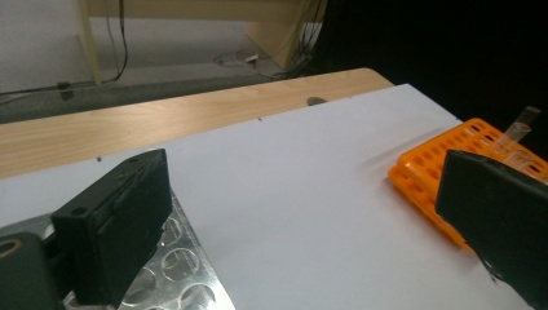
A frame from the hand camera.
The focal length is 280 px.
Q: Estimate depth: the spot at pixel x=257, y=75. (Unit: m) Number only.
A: 1.81
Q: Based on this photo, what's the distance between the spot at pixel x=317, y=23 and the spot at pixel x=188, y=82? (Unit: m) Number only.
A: 0.88
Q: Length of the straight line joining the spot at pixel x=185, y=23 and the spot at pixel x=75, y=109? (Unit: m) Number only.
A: 1.19
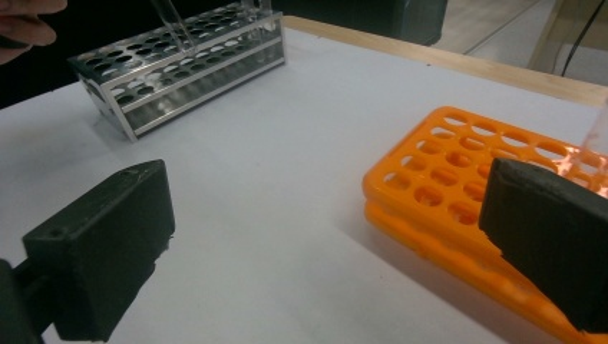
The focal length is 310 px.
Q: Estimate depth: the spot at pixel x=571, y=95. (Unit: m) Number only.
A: 0.38
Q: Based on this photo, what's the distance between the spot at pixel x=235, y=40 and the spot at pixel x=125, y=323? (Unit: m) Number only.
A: 0.34
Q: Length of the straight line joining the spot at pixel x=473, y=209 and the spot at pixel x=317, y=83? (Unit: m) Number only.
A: 0.28
